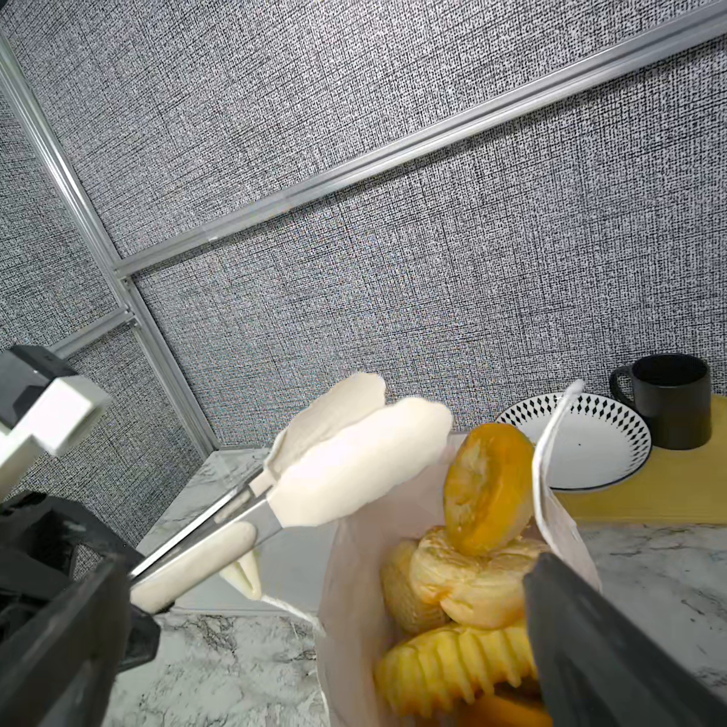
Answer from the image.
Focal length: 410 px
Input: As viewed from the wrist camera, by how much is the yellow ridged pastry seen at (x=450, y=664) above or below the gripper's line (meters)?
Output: In end-effector coordinates, the vertical delta from the gripper's pointing axis to the yellow ridged pastry seen at (x=450, y=664) is 0.194 m down.
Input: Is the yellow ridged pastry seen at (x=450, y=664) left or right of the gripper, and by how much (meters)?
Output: Measured sideways from the fingers, the position of the yellow ridged pastry seen at (x=450, y=664) is 0.079 m right.
